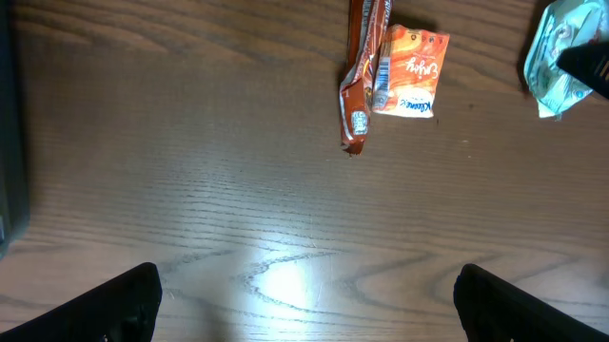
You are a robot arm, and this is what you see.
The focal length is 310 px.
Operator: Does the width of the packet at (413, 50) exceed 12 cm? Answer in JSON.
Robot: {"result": false}
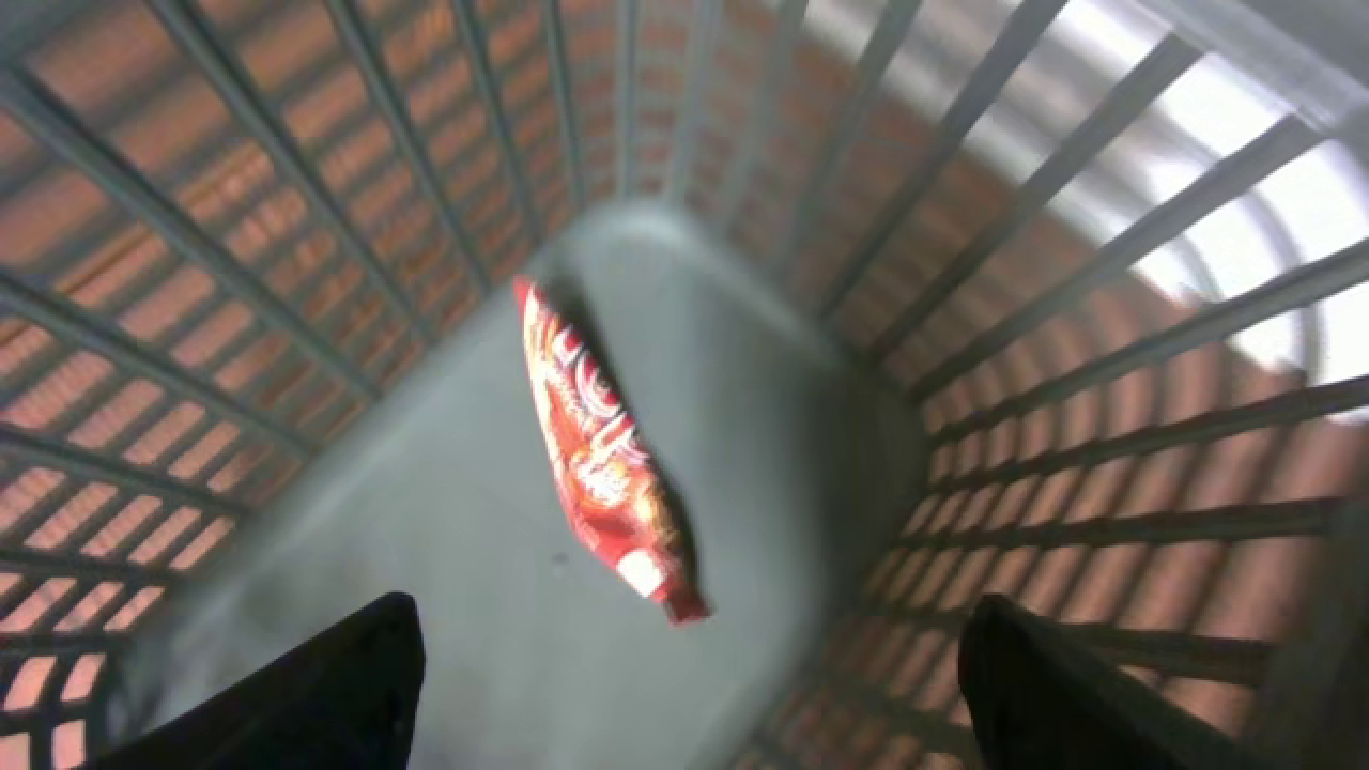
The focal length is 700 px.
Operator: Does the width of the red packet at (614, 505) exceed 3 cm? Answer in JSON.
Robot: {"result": true}
